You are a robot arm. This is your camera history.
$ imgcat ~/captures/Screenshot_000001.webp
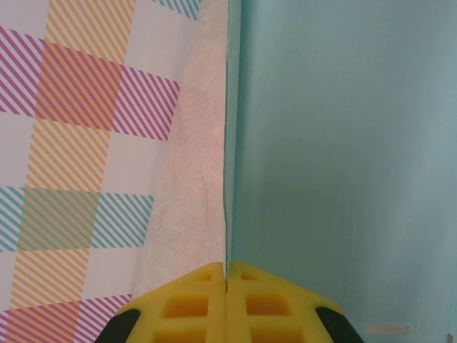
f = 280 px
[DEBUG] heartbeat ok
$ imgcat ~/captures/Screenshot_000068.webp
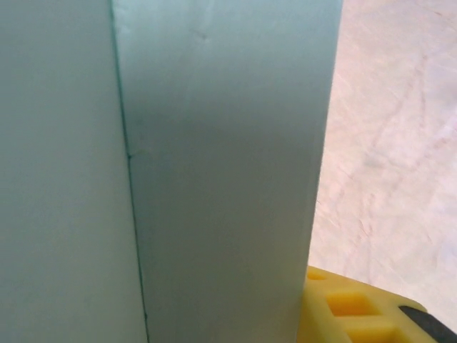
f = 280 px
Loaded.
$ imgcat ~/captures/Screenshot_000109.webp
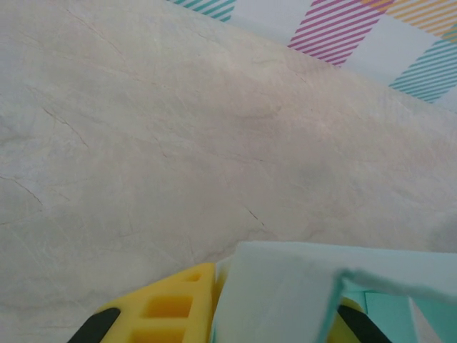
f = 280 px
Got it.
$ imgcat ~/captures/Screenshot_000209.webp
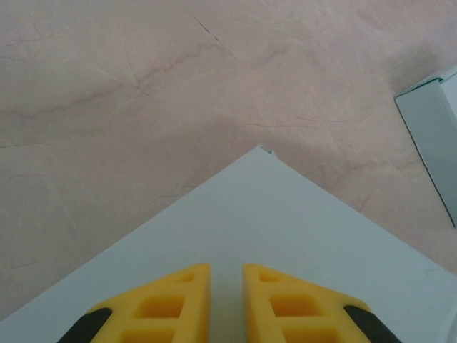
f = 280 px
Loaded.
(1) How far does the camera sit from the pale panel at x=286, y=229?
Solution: 11.2 cm
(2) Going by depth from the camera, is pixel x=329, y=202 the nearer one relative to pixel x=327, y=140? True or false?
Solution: True
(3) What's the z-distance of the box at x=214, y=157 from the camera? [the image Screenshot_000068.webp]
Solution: 5.6 cm
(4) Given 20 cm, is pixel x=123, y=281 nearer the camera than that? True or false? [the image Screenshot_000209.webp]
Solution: True
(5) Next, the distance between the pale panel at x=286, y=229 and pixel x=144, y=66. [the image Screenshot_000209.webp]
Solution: 12.7 cm
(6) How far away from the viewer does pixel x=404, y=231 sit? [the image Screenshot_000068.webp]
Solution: 16.3 cm
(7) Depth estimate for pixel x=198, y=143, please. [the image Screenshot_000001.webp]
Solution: 33.6 cm
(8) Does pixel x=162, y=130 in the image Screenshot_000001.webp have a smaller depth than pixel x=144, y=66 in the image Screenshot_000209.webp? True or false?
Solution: False
